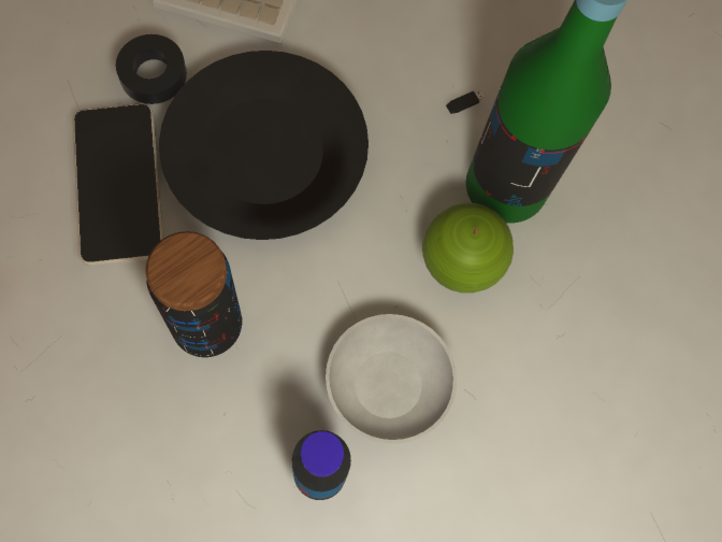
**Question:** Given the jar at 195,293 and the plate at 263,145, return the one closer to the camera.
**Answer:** the jar

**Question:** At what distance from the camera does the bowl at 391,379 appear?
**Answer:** roughly 78.9 cm

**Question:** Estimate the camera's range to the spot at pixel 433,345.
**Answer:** roughly 78.0 cm

